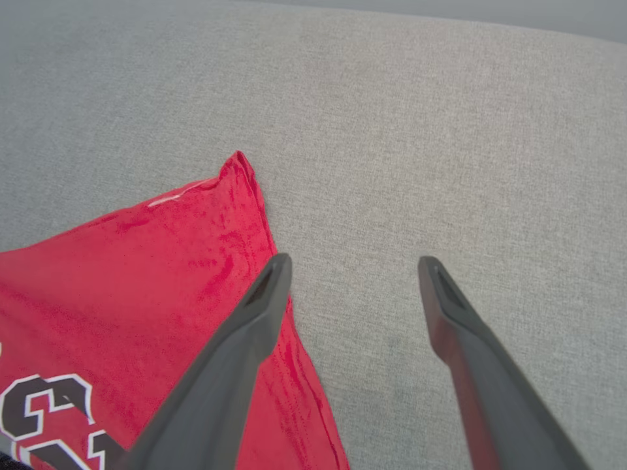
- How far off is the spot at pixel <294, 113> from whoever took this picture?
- Around 11.3 inches
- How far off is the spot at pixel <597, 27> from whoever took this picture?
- Around 15.5 inches
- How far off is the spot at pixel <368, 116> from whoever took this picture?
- Around 10.9 inches
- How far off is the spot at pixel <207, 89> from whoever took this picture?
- Around 12.4 inches
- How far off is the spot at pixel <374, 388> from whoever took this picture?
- Around 8.0 inches
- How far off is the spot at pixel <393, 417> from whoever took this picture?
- Around 7.8 inches
